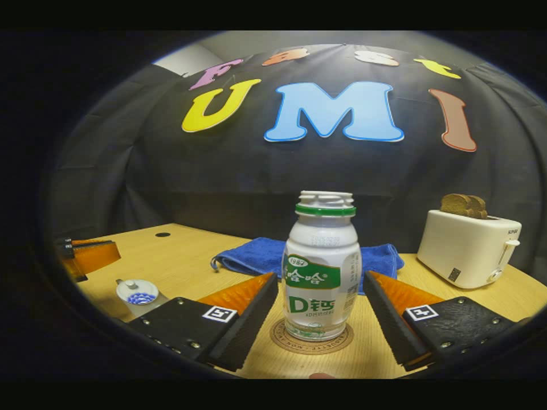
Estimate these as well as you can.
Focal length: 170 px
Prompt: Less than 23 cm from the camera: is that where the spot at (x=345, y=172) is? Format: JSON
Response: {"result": false}

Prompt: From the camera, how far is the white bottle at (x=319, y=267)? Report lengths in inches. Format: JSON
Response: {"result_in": 4.0}

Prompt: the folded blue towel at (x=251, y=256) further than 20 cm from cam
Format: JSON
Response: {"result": true}

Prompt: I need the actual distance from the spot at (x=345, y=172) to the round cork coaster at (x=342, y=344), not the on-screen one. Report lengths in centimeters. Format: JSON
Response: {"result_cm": 40.6}

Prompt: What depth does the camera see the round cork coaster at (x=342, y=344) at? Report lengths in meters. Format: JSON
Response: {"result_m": 0.105}

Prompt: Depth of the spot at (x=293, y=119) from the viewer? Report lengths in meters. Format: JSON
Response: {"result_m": 0.430}

